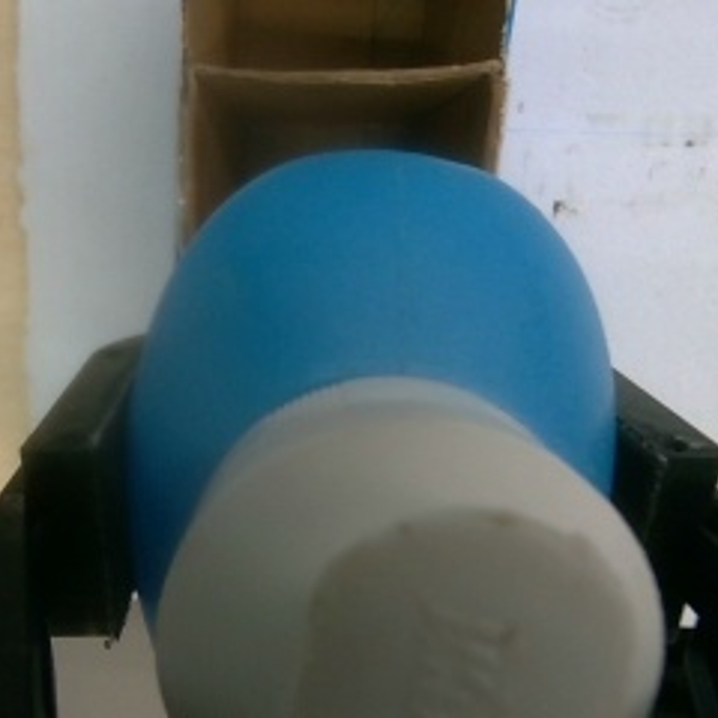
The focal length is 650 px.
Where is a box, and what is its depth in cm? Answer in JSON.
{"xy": [318, 76], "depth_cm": 20.0}
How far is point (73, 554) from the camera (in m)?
0.079
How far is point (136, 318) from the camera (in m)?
0.402
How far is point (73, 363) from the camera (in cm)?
41.4
